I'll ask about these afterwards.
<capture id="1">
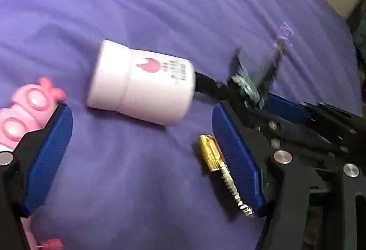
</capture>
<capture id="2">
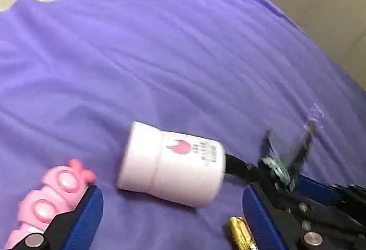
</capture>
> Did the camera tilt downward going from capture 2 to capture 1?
yes
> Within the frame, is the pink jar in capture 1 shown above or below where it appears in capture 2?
above
